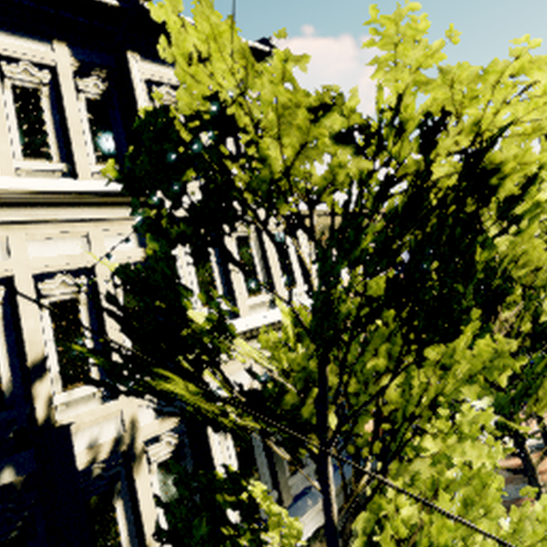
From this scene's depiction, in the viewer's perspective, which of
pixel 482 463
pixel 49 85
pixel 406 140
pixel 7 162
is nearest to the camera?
pixel 406 140

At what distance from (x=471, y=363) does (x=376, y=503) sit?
2.76 meters

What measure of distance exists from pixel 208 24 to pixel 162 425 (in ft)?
24.1

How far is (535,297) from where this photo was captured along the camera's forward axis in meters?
16.7

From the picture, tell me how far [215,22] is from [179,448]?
26.3ft

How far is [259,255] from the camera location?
53.2ft

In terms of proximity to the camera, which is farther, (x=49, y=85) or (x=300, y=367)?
(x=49, y=85)

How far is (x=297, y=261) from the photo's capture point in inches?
694

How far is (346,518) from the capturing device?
992 centimetres

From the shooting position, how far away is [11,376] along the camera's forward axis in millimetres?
10679

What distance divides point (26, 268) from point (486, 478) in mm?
7458

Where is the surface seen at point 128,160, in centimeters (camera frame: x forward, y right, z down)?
(895, -188, -155)

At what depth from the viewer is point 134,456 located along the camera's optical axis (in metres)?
12.0

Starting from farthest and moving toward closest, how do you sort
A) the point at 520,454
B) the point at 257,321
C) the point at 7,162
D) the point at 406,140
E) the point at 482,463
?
the point at 520,454 > the point at 257,321 > the point at 7,162 > the point at 482,463 > the point at 406,140

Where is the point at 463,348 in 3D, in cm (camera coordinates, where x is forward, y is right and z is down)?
(974, 270, 97)

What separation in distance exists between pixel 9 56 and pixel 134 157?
171 inches

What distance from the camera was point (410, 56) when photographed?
22.8 ft

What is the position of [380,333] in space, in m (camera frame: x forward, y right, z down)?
(10.79, 1.70, 0.84)

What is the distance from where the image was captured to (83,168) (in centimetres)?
1233

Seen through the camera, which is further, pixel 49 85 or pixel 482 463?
pixel 49 85

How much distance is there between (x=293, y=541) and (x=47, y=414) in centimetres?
418

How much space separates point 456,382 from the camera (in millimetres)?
9719

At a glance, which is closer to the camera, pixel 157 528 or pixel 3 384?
pixel 3 384
